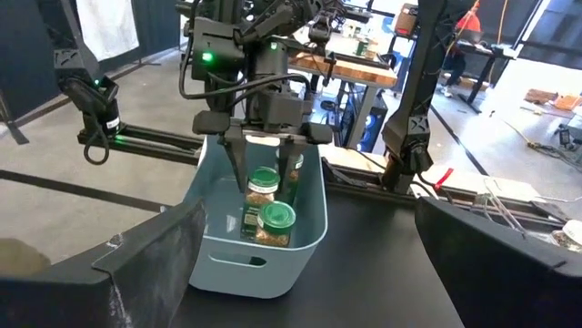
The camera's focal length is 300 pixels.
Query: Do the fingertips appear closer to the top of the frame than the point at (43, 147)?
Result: No.
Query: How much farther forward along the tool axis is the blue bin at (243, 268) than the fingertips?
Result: Roughly 16.4 cm.
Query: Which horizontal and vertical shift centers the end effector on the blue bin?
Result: 6.2 cm to the left; 16.6 cm down.
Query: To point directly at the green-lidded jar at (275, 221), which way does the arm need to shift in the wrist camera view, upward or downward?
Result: Down.
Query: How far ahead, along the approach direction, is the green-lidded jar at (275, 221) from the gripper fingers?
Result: Roughly 19.9 cm.
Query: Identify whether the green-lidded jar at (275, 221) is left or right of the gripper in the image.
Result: Left.
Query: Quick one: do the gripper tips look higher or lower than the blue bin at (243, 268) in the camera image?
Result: Higher.
